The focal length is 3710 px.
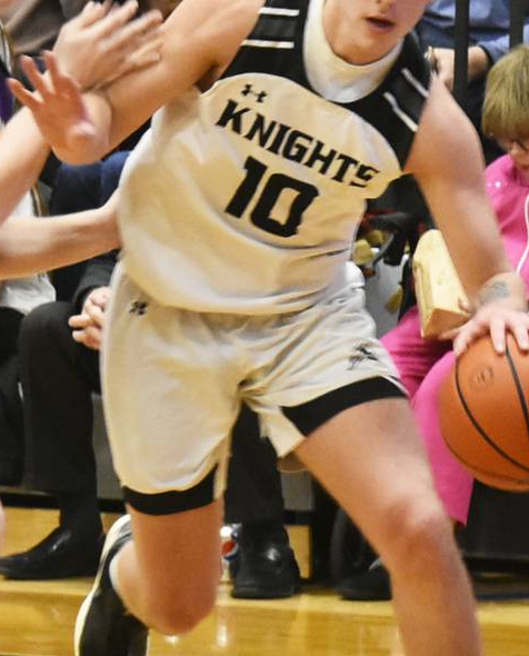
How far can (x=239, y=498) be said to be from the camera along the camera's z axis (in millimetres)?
10412

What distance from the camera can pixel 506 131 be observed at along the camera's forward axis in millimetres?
10721

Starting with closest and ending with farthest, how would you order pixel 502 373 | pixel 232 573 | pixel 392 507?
pixel 392 507, pixel 502 373, pixel 232 573

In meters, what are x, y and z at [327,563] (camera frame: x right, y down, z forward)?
(0.19, 0.70, 11.01)

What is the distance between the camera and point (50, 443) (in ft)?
35.5

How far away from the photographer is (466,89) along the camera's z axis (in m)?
12.0

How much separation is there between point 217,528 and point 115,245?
1.80ft

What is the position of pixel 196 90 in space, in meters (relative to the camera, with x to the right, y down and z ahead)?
(-0.12, -0.40, 6.26)

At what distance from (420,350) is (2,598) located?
154cm

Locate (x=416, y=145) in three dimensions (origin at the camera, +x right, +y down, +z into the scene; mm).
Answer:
(258, -311, 6325)

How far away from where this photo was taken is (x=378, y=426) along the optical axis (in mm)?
6145

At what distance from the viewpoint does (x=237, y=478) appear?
1043 cm

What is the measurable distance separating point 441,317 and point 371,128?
152 inches

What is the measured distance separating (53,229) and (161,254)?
25cm

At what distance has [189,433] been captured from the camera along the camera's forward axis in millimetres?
6549

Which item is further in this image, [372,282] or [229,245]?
[372,282]

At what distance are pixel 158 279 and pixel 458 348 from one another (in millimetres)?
683

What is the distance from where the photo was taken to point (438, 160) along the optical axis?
6365 mm

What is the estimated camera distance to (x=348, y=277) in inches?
265

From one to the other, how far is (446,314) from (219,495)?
3389 millimetres

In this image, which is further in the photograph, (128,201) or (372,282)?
(372,282)

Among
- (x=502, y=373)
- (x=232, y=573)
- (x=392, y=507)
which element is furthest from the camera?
(x=232, y=573)

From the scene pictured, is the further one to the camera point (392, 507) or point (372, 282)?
point (372, 282)
